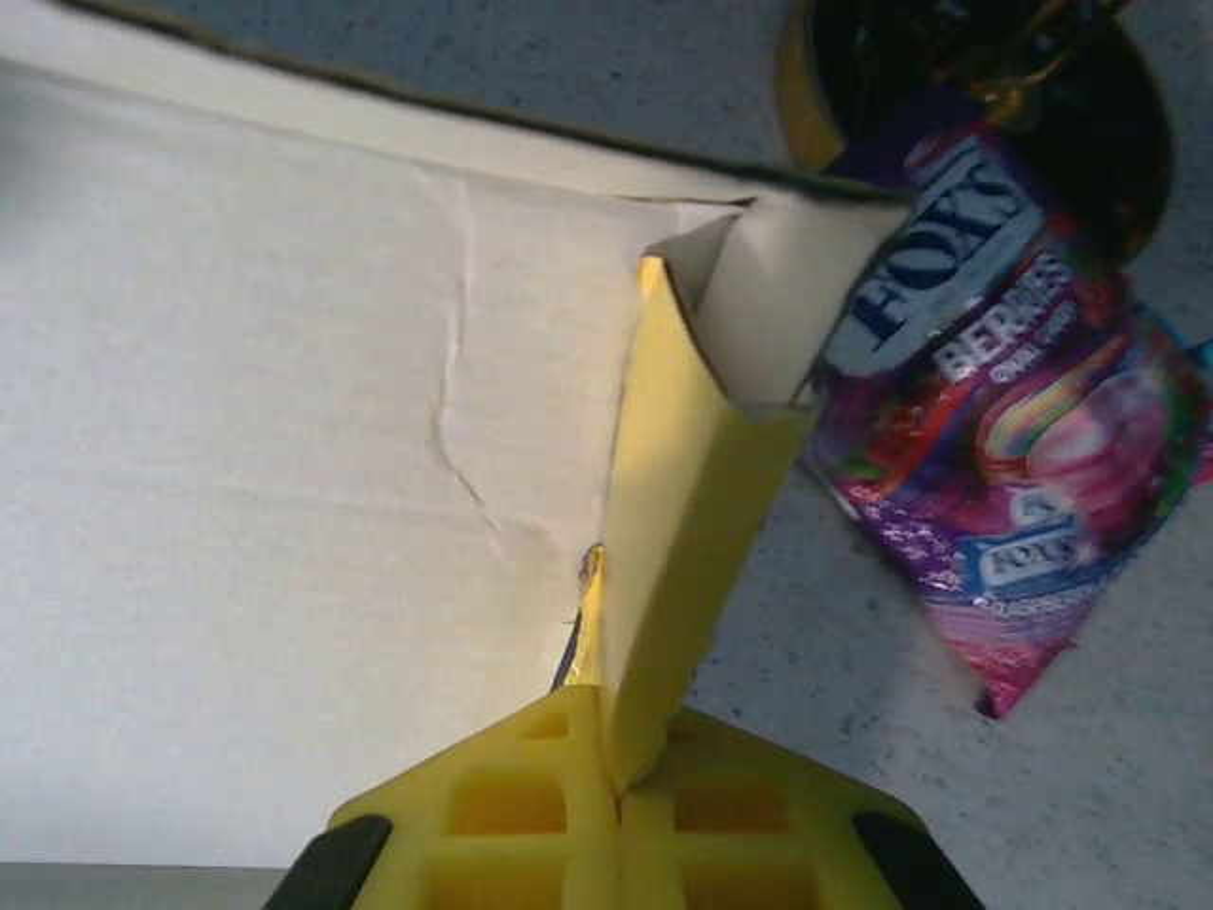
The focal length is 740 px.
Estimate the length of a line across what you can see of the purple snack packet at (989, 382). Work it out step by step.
True span ≈ 11.2 cm
Edges: (837, 497), (1125, 281)
Span in the image = sqrt((1125 - 837)^2 + (497 - 281)^2) = 360 px
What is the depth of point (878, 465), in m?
0.217
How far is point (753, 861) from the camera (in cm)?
5.8
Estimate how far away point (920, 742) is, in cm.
21.9
